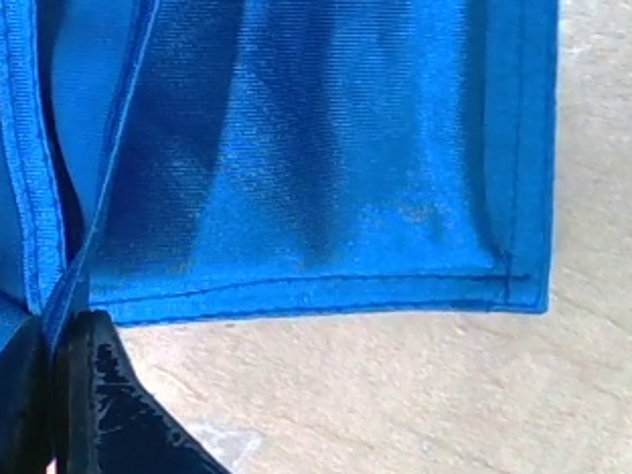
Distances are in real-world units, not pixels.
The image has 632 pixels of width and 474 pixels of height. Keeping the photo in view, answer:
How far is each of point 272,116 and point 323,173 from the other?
1.4cm

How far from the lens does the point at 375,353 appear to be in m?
0.20

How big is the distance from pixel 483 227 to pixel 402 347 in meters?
0.04

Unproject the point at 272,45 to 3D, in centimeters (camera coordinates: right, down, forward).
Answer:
(-0.8, -3.2, 14.8)

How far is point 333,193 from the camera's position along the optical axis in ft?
0.53

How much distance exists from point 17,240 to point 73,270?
0.042 feet

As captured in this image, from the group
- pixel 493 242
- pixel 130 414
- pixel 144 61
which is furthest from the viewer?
pixel 493 242

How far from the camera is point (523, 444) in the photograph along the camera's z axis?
0.21 m

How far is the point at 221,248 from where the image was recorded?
6.49 inches

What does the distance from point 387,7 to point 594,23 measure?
39mm

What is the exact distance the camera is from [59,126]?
146 millimetres

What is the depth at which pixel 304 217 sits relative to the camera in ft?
0.54

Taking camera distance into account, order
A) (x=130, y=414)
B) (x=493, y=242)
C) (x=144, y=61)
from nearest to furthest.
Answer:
(x=130, y=414)
(x=144, y=61)
(x=493, y=242)

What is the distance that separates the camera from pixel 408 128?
0.16 m

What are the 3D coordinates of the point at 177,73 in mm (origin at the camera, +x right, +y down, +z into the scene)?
(-24, -28, 146)

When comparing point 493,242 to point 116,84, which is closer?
point 116,84

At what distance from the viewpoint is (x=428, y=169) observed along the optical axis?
0.16 m

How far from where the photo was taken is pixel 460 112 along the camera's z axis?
6.20 inches

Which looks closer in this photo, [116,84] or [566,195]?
[116,84]

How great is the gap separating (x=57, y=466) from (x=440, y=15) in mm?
96

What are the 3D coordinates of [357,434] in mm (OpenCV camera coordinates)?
(8, 44, 206)

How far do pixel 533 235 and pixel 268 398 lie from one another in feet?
0.22

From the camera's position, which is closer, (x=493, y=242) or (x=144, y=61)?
(x=144, y=61)
